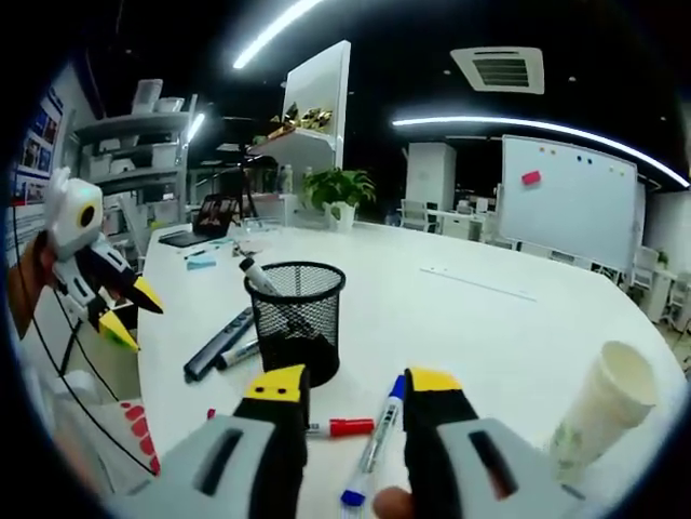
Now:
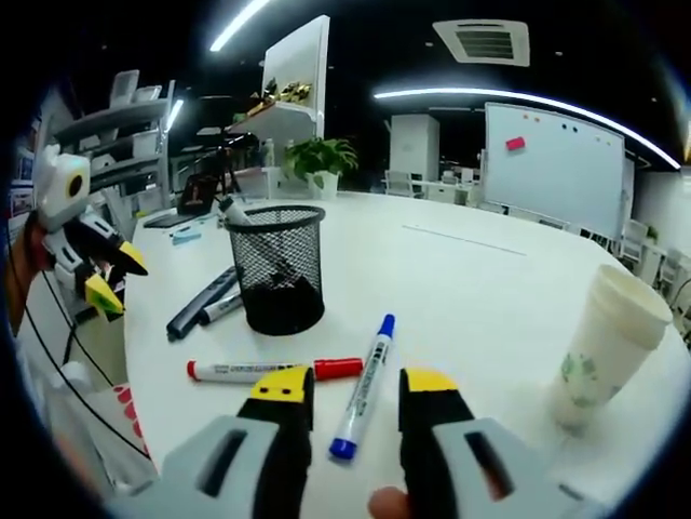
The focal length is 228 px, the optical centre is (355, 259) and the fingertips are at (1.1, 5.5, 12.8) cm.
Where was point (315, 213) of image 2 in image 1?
[336, 278]
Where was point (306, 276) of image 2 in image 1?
[324, 335]
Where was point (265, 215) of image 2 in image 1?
[284, 272]
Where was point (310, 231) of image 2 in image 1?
[330, 300]
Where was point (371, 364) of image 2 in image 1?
[382, 427]
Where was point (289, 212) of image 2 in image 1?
[309, 268]
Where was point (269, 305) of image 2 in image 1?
[285, 355]
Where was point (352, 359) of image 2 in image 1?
[364, 420]
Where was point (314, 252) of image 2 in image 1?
[333, 317]
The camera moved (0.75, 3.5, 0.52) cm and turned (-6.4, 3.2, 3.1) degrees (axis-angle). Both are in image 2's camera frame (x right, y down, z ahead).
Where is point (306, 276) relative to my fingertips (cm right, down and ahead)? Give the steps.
In image 1: (324, 335)
Lens distortion: too large to triangulate
Depth by eye ≈ 17.9 cm
Right of the camera ≈ -4.0 cm
Down from the camera ≈ 1.3 cm
From the fingertips = (right, down, depth) − fingertips = (-4.0, 1.3, 17.9) − (1.1, 5.5, 12.8) = (-5.1, -4.2, 5.1) cm
Between the fingers? no
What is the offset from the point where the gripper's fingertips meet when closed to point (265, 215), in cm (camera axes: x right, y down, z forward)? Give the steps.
In image 1: (284, 272)
Lens distortion: too large to triangulate
Depth by eye ≈ 21.8 cm
Right of the camera ≈ -9.3 cm
Down from the camera ≈ -4.5 cm
From the fingertips = (right, down, depth) − fingertips = (-9.3, -4.5, 21.8) − (1.1, 5.5, 12.8) = (-10.4, -10.0, 9.0) cm
Between the fingers? no
